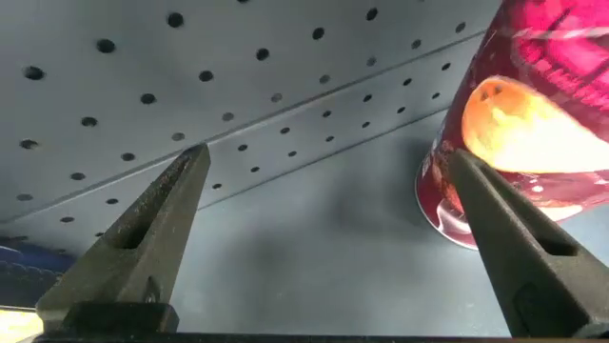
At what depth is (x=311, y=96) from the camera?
15.7 cm

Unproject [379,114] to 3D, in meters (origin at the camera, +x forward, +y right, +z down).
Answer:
(0.188, 0.045, -0.035)

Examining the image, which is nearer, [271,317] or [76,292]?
[76,292]

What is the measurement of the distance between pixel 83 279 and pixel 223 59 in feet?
0.291

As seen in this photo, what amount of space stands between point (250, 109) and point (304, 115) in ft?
0.101

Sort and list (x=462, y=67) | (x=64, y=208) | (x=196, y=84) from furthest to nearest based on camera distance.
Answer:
(x=462, y=67) > (x=64, y=208) > (x=196, y=84)

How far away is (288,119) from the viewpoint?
6.45 inches

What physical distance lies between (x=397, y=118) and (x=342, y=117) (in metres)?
0.043

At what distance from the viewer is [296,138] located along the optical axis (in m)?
0.179

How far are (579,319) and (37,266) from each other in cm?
22.0

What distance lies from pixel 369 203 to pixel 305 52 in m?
0.094

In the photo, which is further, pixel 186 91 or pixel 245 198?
pixel 245 198

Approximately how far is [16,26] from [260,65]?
77mm

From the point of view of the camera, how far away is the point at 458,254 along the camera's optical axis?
16.4 centimetres

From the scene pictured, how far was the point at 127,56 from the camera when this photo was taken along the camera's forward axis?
0.109 meters

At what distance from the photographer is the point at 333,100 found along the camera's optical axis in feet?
0.538

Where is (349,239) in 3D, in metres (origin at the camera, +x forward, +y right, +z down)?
(0.176, 0.025, 0.037)

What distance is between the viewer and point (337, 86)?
0.158m

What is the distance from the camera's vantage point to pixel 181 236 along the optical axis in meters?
0.100

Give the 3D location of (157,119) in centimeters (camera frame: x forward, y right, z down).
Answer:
(13.4, -6.3, -2.3)

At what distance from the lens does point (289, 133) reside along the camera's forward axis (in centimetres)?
17.3

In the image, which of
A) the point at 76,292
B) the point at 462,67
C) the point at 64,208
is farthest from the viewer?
the point at 462,67
